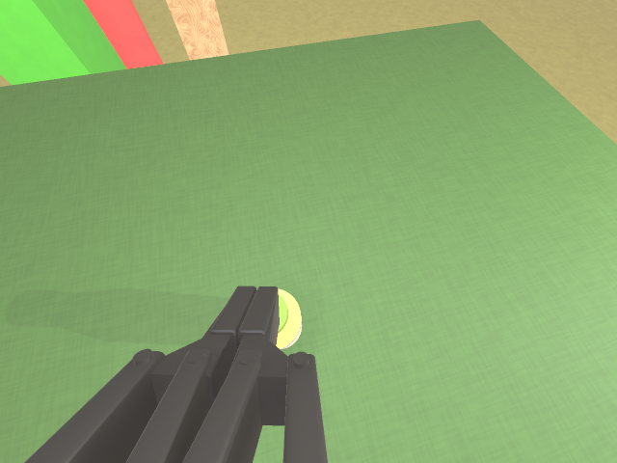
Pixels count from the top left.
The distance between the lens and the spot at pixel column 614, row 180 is 36.0 cm.
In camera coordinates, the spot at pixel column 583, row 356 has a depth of 25.7 cm.
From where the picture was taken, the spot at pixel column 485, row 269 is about 29.7 cm away.
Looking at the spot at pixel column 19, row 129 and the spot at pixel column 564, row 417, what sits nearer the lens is the spot at pixel column 564, row 417.
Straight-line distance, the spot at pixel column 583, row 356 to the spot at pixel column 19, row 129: 82.9 cm.
